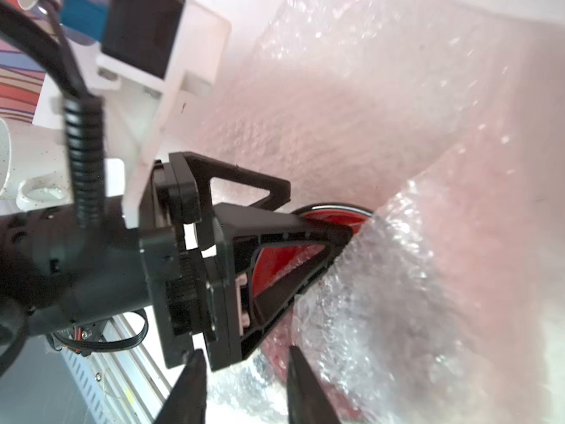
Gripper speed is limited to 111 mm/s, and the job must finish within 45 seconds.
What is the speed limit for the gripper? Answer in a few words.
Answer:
111 mm/s
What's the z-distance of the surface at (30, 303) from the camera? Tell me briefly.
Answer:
11.4 cm.
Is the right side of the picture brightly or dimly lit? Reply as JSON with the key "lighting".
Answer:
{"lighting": "bright"}
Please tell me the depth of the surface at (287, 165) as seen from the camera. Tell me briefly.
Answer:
Close to 23.9 cm.
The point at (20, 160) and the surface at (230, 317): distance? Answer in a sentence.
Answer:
My estimate is 32.4 cm.
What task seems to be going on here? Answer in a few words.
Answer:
Handling a red object with bubble wrap
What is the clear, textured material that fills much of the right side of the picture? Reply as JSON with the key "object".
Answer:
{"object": "bubble wrap"}
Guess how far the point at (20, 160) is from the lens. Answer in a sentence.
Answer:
It's about 28.3 cm away.
